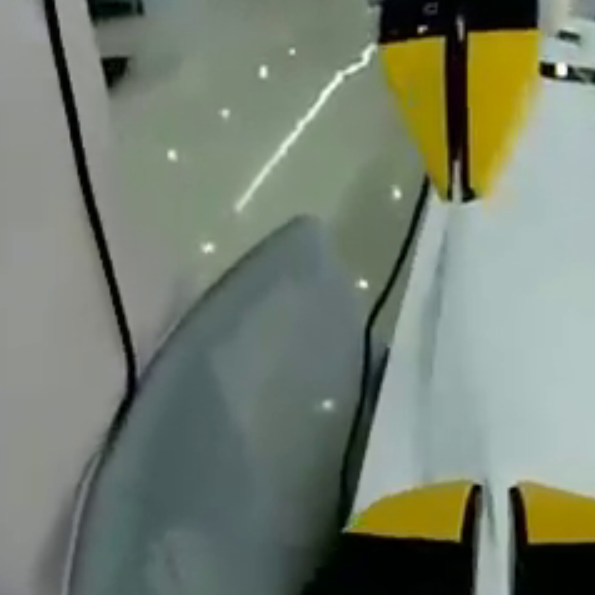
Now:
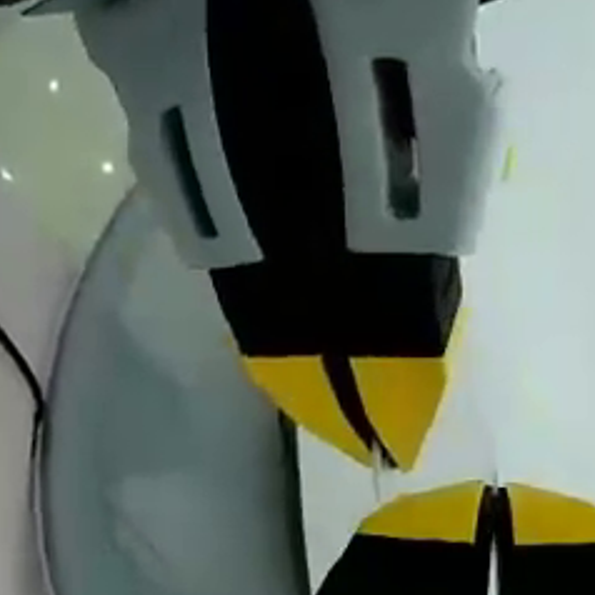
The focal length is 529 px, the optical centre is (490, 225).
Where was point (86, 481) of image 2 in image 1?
[132, 487]
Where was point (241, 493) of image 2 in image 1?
[276, 554]
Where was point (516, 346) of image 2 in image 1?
[578, 480]
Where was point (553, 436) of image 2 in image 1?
out of view
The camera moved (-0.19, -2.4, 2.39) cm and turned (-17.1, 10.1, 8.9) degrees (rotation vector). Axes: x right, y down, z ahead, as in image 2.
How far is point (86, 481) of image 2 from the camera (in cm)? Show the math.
In image 1: (132, 487)
Lens distortion: too large to triangulate
Estimated depth ≈ 19.6 cm
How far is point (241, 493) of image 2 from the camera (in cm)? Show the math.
In image 1: (276, 554)
Lens distortion: too large to triangulate
Estimated depth ≈ 30.7 cm
